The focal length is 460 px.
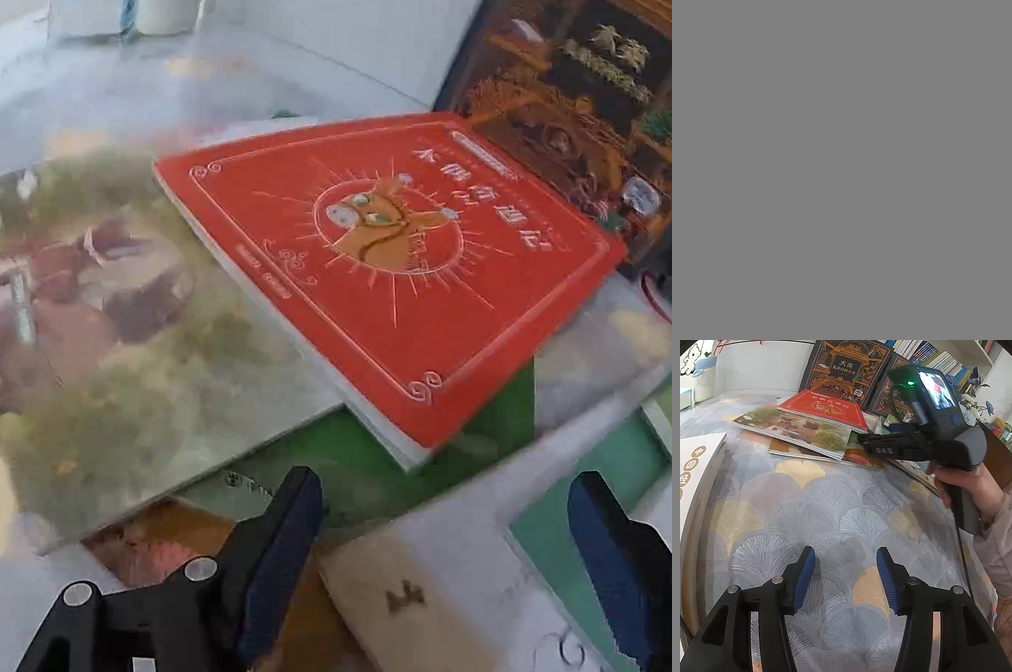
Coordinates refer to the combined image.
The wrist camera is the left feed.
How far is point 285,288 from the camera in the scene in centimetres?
17.4

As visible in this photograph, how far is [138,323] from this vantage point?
0.155 m

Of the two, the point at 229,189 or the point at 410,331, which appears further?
the point at 229,189

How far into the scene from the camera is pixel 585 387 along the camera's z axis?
20.2 cm

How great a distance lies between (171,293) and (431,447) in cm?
11.0

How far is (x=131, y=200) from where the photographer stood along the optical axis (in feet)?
0.633

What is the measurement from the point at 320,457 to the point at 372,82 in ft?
1.154

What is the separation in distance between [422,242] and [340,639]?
0.556 ft

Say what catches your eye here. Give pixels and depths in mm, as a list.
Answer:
- red book (393, 274): 192 mm
- green-brown picture book (141, 355): 147 mm

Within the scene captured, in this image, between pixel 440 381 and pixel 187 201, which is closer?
pixel 440 381

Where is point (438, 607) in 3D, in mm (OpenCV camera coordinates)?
(27, 81, 117)

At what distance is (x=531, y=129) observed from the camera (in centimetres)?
28.0

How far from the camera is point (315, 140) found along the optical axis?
0.809 feet

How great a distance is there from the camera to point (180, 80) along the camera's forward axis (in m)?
0.317

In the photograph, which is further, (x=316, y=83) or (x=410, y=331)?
(x=316, y=83)

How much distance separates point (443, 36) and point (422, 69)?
36 mm

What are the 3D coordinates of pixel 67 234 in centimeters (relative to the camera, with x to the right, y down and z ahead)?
(-11.9, -4.4, 17.1)

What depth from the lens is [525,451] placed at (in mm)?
157
